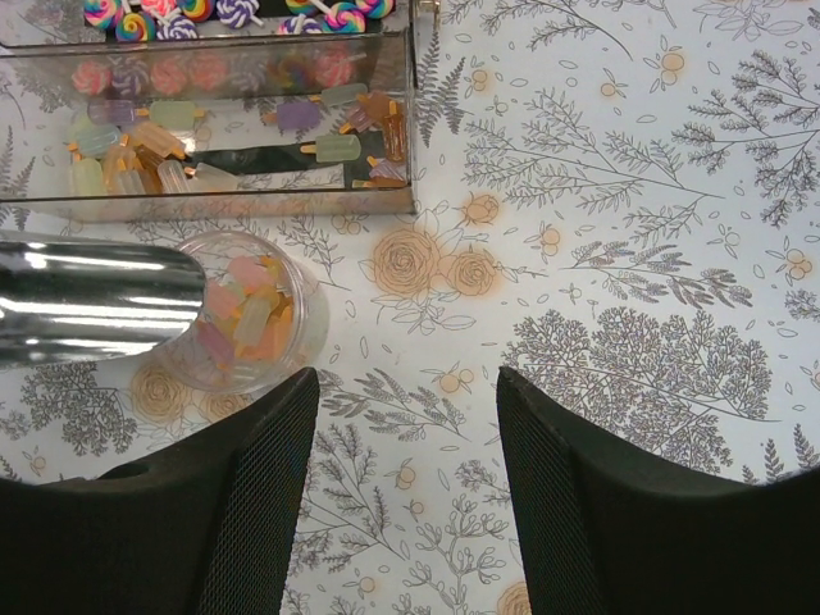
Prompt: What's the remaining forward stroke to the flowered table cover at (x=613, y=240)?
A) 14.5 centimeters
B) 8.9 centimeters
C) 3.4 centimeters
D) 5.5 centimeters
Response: A

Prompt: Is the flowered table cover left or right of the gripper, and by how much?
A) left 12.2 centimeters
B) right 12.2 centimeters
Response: B

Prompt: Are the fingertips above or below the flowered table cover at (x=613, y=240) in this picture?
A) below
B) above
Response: A

